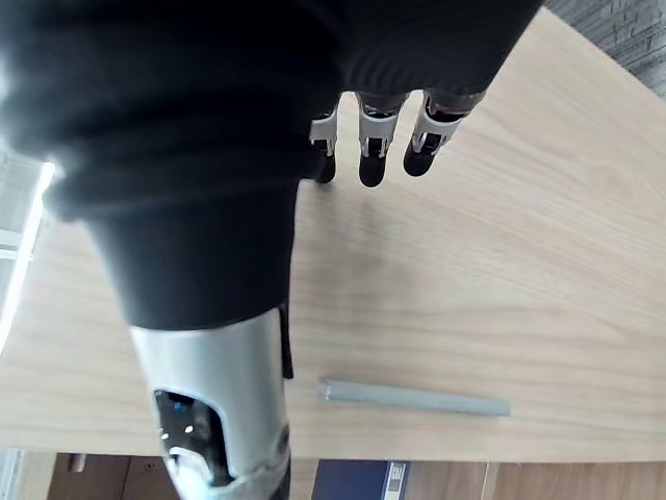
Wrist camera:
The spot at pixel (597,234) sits 0.312 meters from the camera.
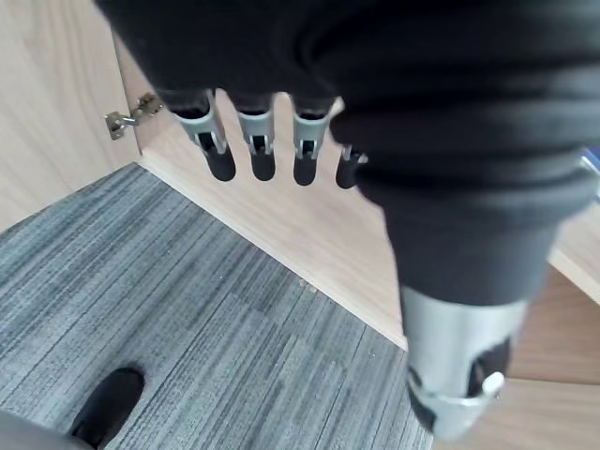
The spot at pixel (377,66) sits 0.045 meters from the camera.
